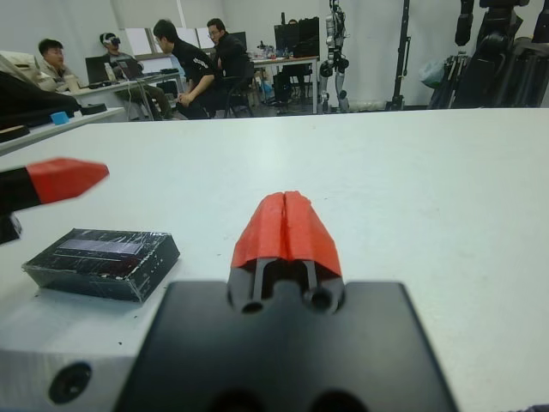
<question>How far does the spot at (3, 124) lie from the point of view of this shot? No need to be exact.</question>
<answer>0.98 meters</answer>
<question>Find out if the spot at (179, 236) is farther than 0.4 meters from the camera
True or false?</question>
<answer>false</answer>
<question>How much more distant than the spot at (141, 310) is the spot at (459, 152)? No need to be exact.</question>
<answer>0.19 meters</answer>
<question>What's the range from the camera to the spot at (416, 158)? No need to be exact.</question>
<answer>0.38 meters</answer>
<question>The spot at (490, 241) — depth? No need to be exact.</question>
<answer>0.21 meters</answer>
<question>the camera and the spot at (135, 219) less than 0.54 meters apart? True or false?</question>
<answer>true</answer>
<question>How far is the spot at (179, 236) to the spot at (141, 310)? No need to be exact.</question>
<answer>0.09 meters</answer>
